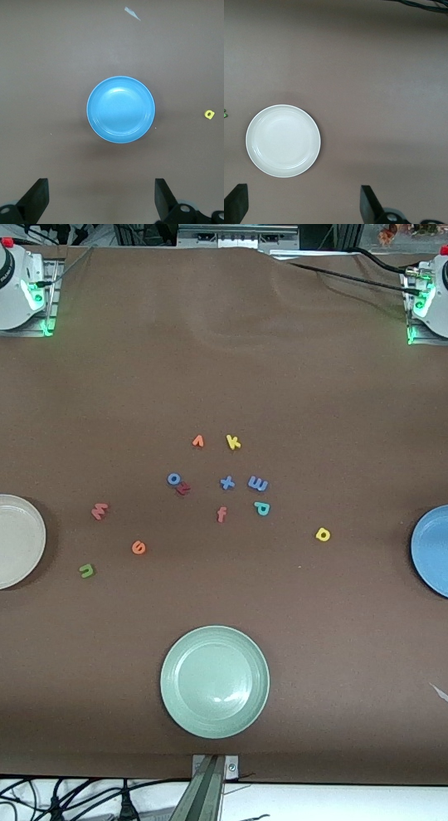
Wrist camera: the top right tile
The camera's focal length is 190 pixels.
> From this photo, how wide is the beige plate at [283, 141]?
(A) 19.9 centimeters (B) 9.6 centimeters (C) 13.9 centimeters
(A) 19.9 centimeters
